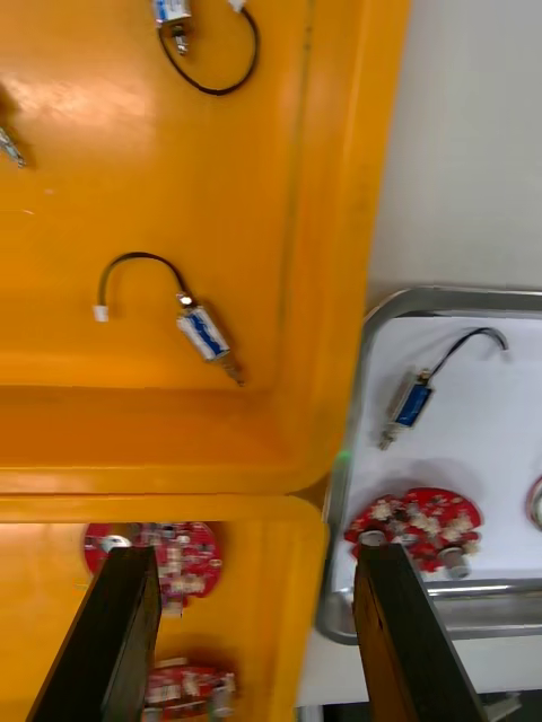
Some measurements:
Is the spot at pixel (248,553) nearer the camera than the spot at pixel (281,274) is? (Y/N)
N

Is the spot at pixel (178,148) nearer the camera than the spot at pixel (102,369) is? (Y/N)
Y

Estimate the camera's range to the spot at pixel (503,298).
It's 0.224 m away.

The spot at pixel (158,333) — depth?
Somewhere near 0.239 m.

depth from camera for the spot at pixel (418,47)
Approximately 0.203 m.

